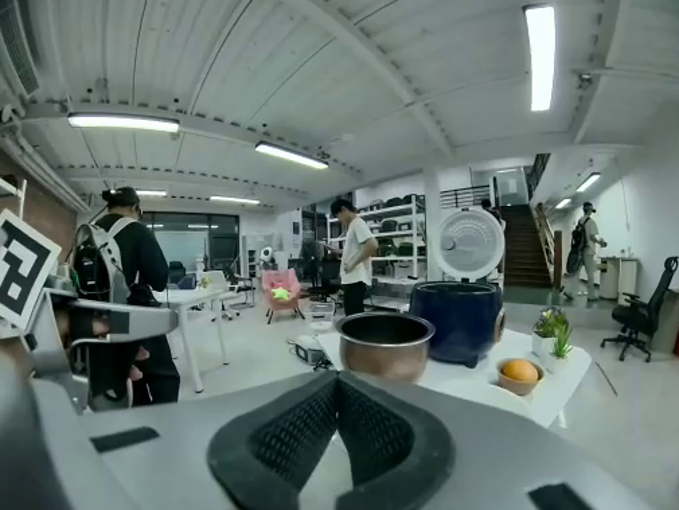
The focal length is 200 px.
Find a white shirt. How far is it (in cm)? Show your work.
Position in the image: (358, 232)
Opposite edges: (355, 281), (359, 218)
Size in the image = sqrt((359 - 355)^2 + (281 - 218)^2) = 63 px
Actual size: about 57.2 cm
Distance = focal length * actual size / size in the image = 200 * 57.2 / 63 = 181.6 cm
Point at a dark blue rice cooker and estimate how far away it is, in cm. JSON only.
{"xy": [465, 314], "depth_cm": 46.1}
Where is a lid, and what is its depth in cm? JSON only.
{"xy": [471, 238], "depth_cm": 65.6}
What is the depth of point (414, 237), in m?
2.951
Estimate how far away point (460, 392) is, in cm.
36.2
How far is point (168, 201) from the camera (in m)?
4.194
